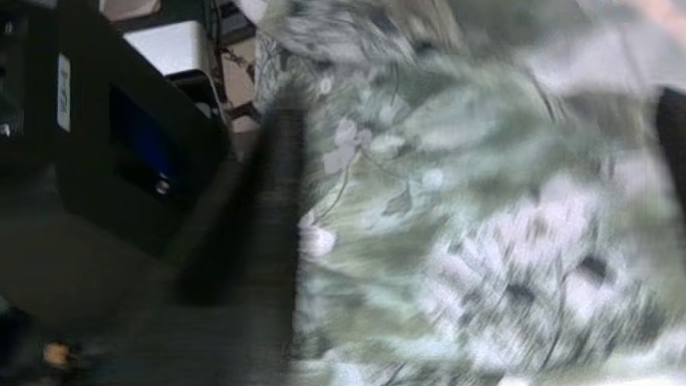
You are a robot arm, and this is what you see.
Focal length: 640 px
point column 196, row 30 observed depth	60.9 centimeters
range to point column 544, row 129	37.5 centimeters
point column 403, row 331 observed depth	39.7 centimeters
camera depth of point column 44, row 23	35.0 centimeters
distance to point column 143, row 14 minus distance to point column 71, row 155	28.7 centimeters
point column 35, row 117 z distance from camera	32.9 centimeters
